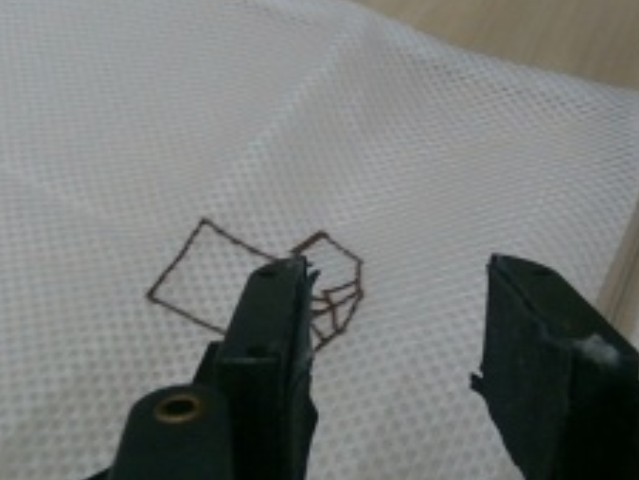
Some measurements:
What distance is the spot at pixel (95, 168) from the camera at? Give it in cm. 23.5 cm
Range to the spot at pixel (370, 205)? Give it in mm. 222 mm
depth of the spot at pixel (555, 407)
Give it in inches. 2.8 in
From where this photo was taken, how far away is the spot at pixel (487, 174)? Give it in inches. 9.0 in
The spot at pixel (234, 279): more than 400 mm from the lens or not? no
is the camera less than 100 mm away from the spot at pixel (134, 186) no
